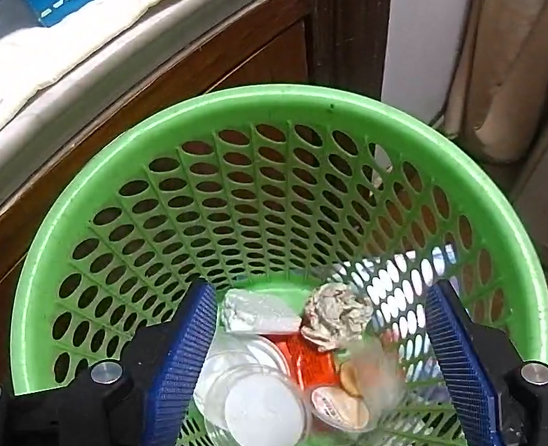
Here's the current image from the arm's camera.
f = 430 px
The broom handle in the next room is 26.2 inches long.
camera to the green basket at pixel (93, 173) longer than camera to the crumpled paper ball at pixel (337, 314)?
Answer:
Nope
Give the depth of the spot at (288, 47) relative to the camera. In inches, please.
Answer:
12.2
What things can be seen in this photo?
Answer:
Green basket, crumpled ball, clear plastic items, red wrapper, curtain
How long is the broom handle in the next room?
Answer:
26.2 inches
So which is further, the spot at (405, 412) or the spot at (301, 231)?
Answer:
spot at (301, 231)
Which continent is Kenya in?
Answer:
Kenya is in Africa.
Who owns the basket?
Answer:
The photo doesn't show who owns the basket, so I can't tell.
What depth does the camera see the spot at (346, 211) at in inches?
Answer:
12.3
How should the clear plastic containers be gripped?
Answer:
Gently, so they don't get crushed
